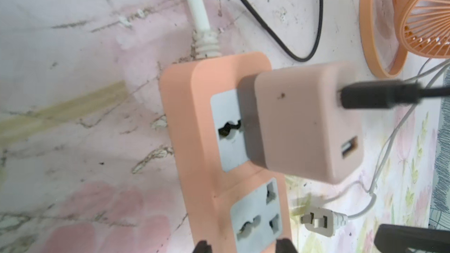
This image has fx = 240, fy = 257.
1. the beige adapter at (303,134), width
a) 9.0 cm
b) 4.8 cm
b
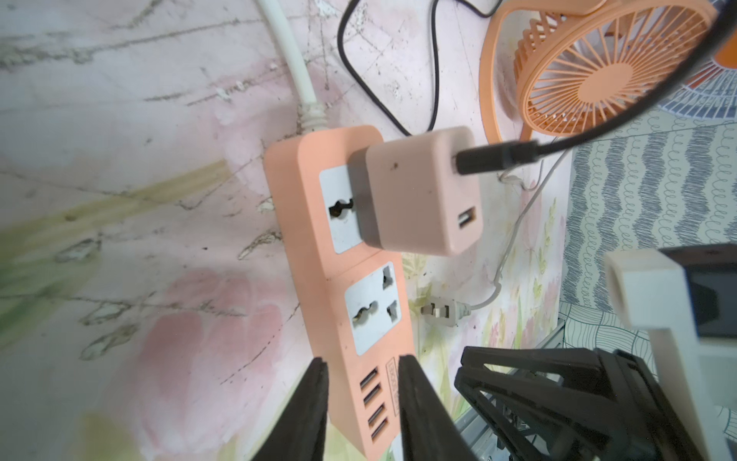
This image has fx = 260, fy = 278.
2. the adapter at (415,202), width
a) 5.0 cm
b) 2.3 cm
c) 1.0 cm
a
